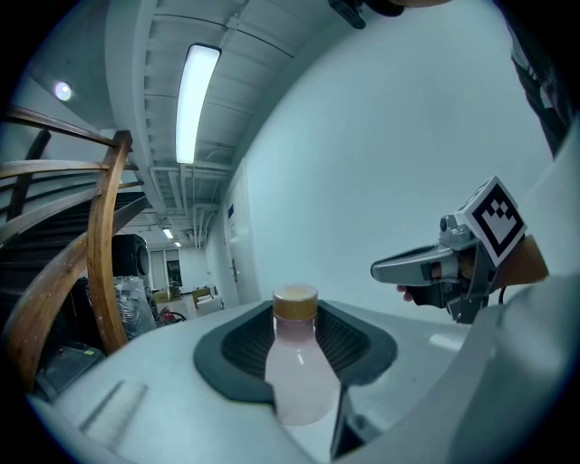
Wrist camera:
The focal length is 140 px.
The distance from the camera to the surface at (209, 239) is 11 feet.
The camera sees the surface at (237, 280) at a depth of 6 feet.
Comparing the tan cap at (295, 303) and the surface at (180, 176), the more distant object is the surface at (180, 176).
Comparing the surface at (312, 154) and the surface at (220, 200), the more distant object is the surface at (220, 200).
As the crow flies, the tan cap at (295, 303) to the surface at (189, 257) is 16 feet.
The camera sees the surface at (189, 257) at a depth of 12 feet.
